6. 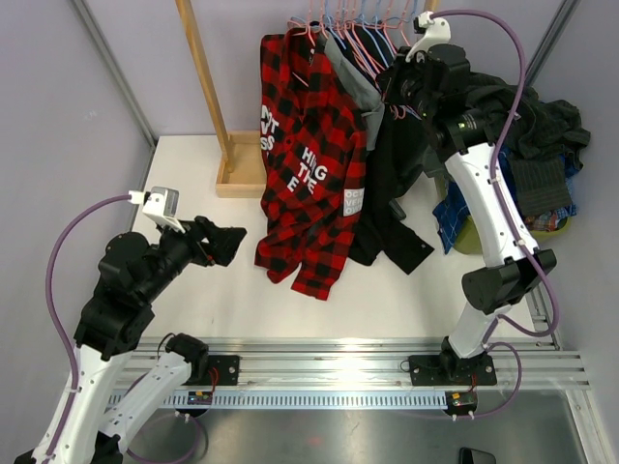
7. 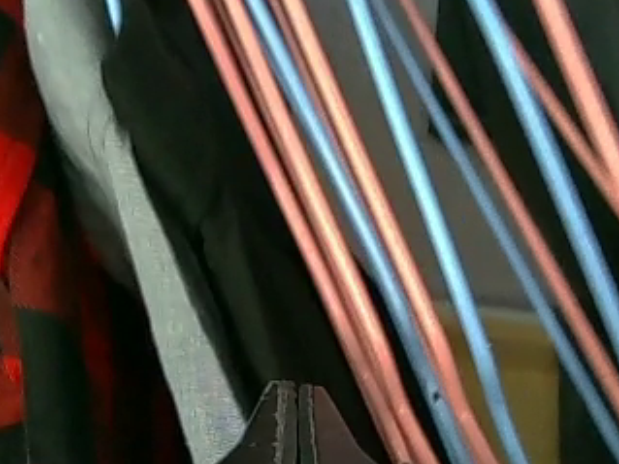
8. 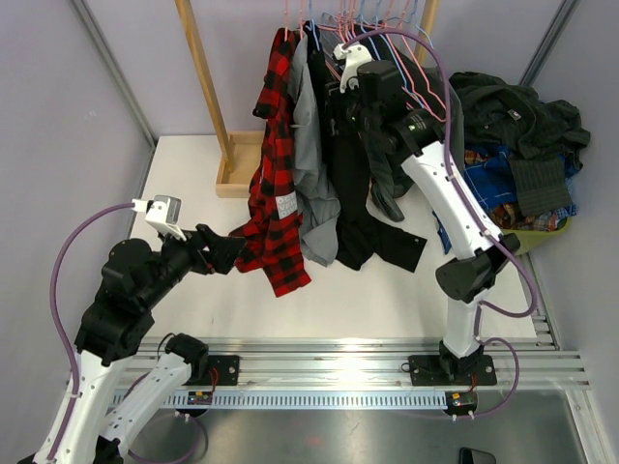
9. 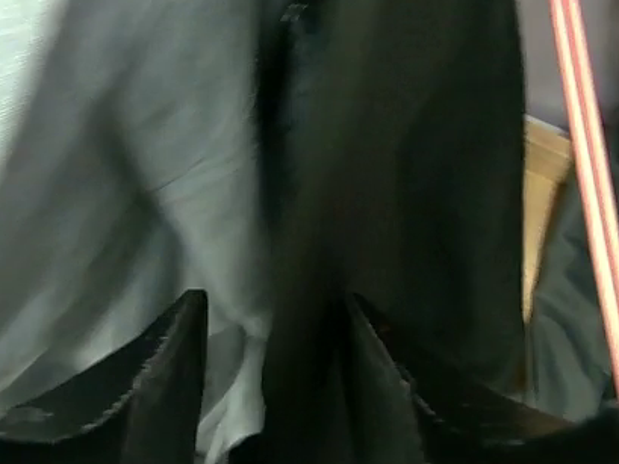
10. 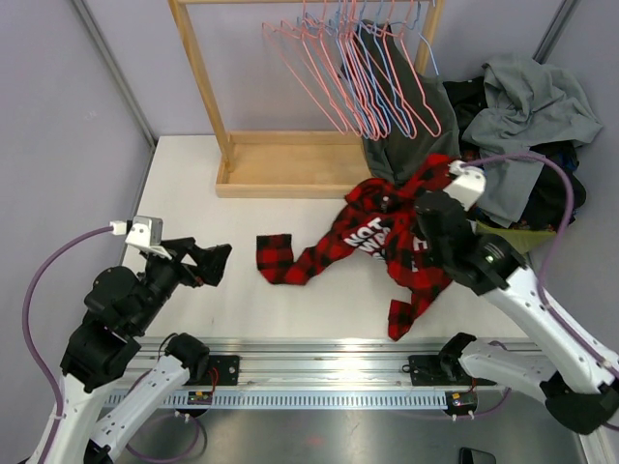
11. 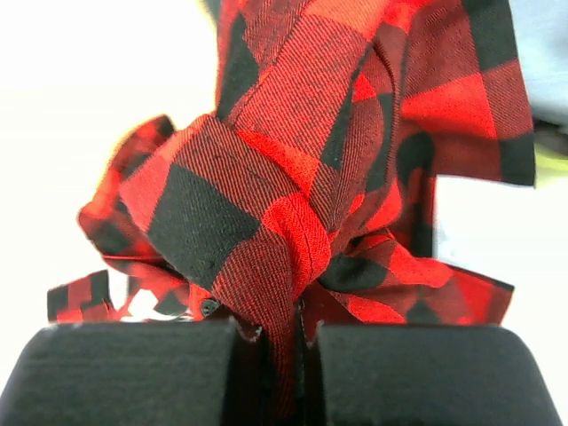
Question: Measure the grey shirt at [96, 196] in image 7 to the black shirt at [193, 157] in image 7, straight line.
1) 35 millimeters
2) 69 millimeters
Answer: 1)

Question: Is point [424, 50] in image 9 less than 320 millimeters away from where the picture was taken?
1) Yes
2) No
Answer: 1)

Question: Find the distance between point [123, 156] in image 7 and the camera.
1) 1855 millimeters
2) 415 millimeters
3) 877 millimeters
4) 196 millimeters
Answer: 4)

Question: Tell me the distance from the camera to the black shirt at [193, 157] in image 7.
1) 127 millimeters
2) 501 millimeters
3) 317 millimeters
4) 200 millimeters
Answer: 4)

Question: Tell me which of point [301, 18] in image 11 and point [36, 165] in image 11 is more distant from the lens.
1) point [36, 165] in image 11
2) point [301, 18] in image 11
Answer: 1)

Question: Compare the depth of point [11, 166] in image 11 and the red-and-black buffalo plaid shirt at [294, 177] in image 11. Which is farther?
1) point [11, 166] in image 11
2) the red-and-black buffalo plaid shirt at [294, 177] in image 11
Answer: 1)

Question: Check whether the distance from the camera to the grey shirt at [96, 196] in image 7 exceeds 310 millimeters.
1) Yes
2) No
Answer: 2)

